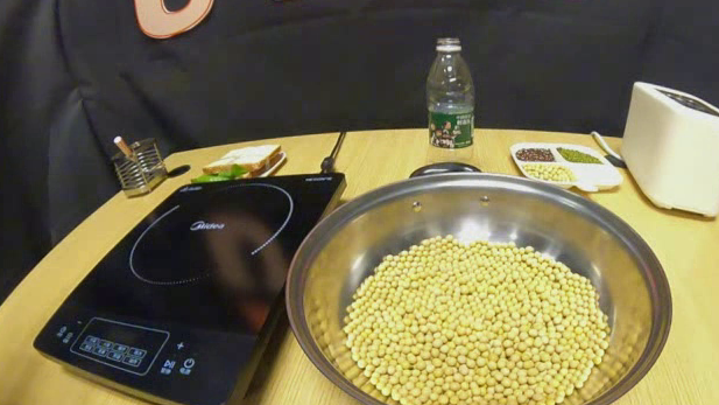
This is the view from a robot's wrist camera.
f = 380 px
does the induction cooktop @ column 198, row 287 sit closer to the lens than the surface at column 400, row 68 does
yep
Identify whichever of the surface at column 279, row 183 and the surface at column 99, row 179 lies farther from the camera.
the surface at column 99, row 179
Between the surface at column 329, row 110 and the surface at column 593, row 198, what's closest to the camera?
the surface at column 593, row 198
Guess how far the surface at column 317, row 309 is from the lens. Roughly is fine.
229 mm
What depth would a depth sensor at the camera report for the surface at column 298, row 294? Roughly is fine.
216 mm
